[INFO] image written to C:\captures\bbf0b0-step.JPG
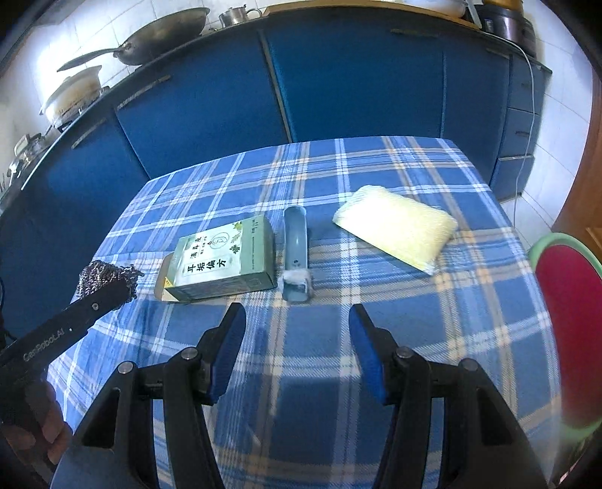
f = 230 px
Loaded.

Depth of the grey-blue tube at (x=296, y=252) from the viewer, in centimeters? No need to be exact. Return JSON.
{"estimate_cm": 17}

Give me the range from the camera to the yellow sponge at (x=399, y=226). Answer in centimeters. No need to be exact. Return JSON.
{"estimate_cm": 15}

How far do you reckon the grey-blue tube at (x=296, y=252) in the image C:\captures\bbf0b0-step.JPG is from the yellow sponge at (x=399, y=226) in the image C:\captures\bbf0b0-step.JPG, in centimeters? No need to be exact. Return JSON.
{"estimate_cm": 8}

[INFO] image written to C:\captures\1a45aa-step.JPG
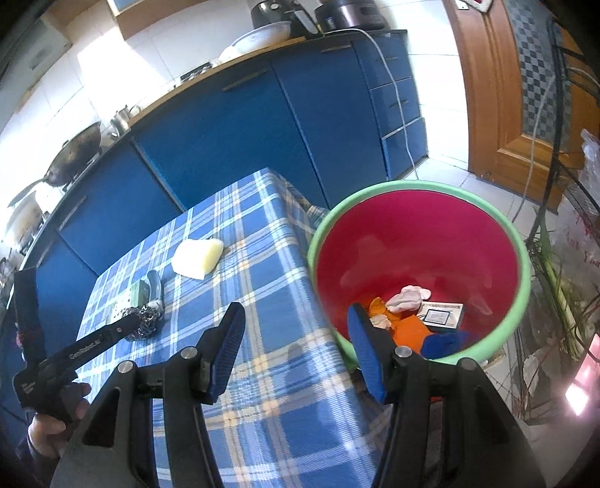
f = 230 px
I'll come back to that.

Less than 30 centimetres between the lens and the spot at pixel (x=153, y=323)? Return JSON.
{"estimate": true}

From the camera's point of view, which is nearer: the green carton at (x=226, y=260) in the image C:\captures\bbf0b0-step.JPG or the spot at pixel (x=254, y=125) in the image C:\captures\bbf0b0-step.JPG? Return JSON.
{"estimate": "green carton at (x=226, y=260) in the image C:\\captures\\bbf0b0-step.JPG"}

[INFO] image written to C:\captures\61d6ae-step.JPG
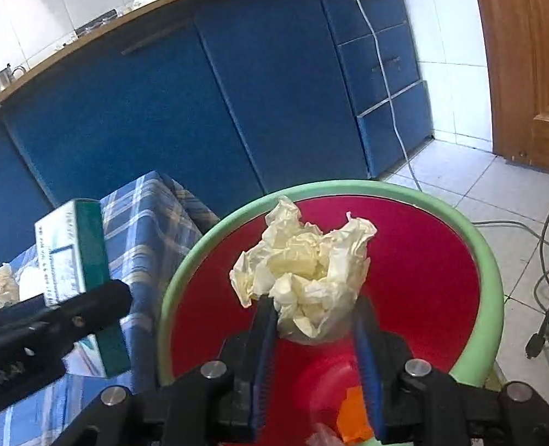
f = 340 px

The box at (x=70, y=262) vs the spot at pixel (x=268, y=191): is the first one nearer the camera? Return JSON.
{"estimate": true}

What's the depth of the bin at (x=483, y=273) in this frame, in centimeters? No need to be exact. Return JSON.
{"estimate_cm": 16}

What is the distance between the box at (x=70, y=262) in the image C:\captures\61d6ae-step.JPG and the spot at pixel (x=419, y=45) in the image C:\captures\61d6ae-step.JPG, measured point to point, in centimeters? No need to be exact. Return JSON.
{"estimate_cm": 129}

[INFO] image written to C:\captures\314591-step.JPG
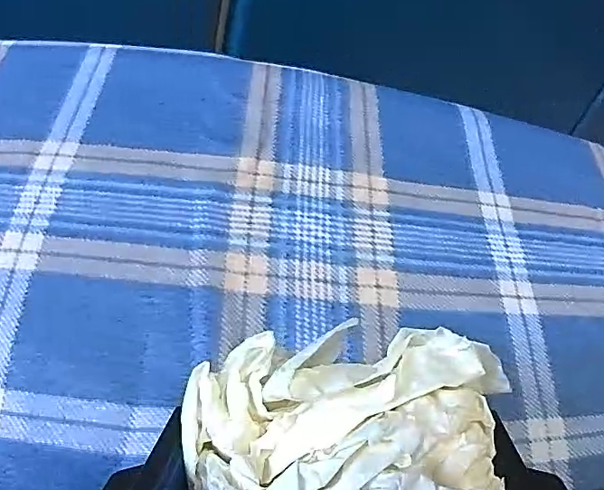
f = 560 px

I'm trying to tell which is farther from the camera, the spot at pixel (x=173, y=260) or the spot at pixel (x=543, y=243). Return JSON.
{"estimate": "spot at pixel (x=543, y=243)"}

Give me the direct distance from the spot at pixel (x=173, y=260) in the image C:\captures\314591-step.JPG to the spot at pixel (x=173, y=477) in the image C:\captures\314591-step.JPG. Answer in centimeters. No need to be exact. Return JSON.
{"estimate_cm": 7}

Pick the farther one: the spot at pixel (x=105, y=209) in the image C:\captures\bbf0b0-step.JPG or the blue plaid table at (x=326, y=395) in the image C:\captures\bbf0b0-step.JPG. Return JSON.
{"estimate": "spot at pixel (x=105, y=209) in the image C:\\captures\\bbf0b0-step.JPG"}

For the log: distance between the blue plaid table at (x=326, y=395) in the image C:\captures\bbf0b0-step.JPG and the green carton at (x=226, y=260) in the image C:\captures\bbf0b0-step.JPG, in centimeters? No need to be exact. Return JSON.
{"estimate_cm": 11}

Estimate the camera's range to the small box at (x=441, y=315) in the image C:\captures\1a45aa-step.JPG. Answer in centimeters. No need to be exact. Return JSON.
{"estimate_cm": 34}

